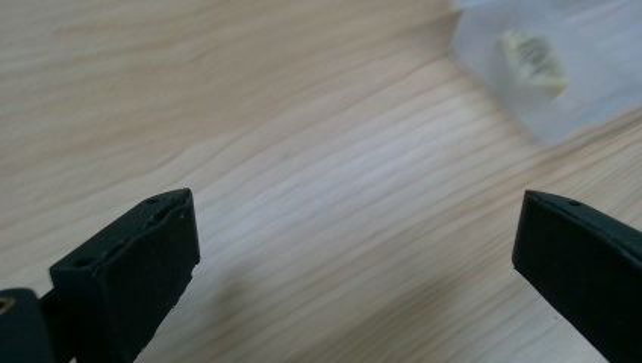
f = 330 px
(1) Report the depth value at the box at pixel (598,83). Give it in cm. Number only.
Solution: 16.2
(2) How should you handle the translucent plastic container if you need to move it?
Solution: Grip it gently by its sides and keep it level so that its contents don't spill.
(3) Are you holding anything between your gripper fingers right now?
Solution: No, there is nothing between the gripper fingers.
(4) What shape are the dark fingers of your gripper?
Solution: Blocky and roughly rectangular
